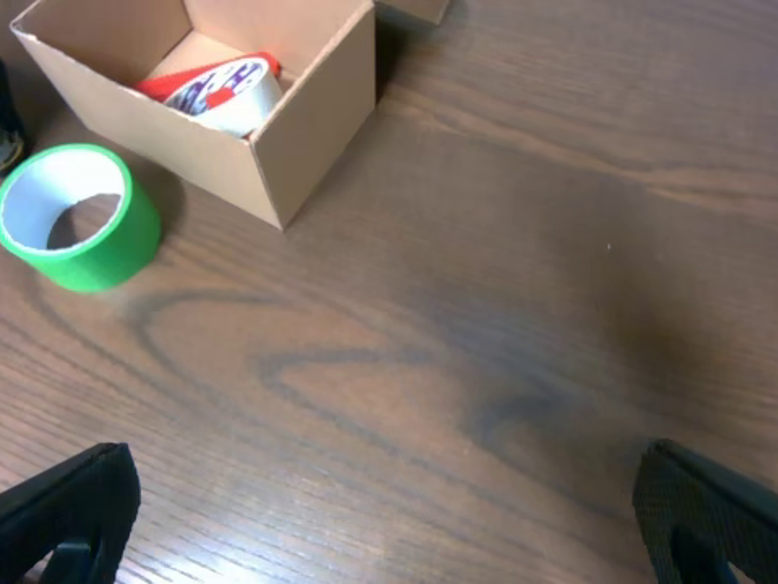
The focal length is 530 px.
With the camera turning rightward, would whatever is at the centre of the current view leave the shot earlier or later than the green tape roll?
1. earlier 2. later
2
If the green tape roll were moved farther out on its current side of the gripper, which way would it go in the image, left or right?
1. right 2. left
2
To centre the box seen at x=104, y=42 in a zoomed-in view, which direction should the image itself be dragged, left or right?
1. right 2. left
1
